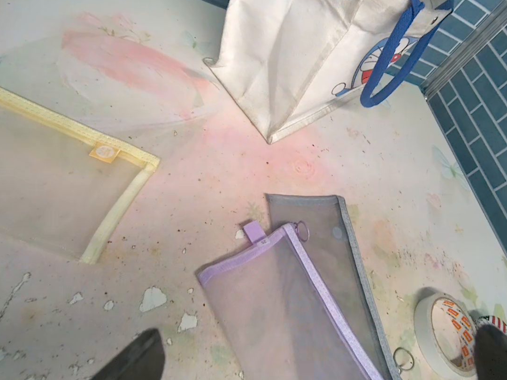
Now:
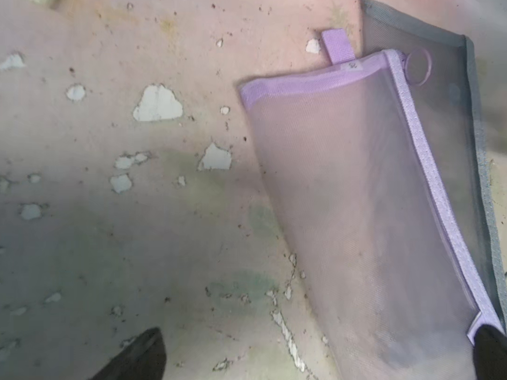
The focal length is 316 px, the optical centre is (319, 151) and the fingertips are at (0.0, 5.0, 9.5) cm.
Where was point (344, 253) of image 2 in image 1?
[275, 362]
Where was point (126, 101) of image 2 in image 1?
[135, 302]
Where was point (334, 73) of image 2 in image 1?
[254, 249]
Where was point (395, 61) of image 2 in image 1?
[290, 230]
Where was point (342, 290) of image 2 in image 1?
out of view
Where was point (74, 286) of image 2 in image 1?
out of view
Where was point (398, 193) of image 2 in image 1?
[305, 313]
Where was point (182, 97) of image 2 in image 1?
[165, 290]
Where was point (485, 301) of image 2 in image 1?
[374, 373]
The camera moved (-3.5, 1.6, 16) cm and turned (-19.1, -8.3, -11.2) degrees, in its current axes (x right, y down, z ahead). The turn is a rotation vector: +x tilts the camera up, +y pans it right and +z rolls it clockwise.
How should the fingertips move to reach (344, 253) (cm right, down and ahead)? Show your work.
Same point in image 1: (275, 362)
Lens distortion: small, but non-square pixels can throw off triangulation
Depth by eye ≈ 18.3 cm
Right of the camera ≈ 1.5 cm
Down from the camera ≈ 5.5 cm
From the fingertips = (right, down, depth) - fingertips = (1.5, 5.5, 18.3) - (0.0, 5.0, 9.5) = (1.5, 0.5, 8.8) cm
Would the fingertips close on that exact spot? no
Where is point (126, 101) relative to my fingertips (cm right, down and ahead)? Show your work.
Same point in image 1: (135, 302)
Lens distortion: small
Without the rotation = (135, 302) rotated by (19.1, 8.3, 11.2) degrees = (190, 153)
Shift in x = 190 - 126 = 64 px
Pixels from centre = 190 - 319 = -129 px
Depth = (focal length × move right - pixels from centre × move ahead) / shift = (316 × (-3.5) - (-129) × 16) / 64 = (-1106 - (-2064)) / 64 = 958 / 64 = 15.0 cm
Right of the camera = (x - centre x) × depth / focal length = (126 - 319) × 15.0 / 316 = -9.2 cm
Down from the camera = (y - centre y) × depth / focal length = (101 - 151) × 15.0 / 316 = -2.4 cm
From the fingertips = (right, down, depth) - fingertips = (-9.2, -2.4, 15.0) - (0.0, 5.0, 9.5) = (-9.2, -7.4, 5.5) cm
Would the fingertips close on that exact spot? no
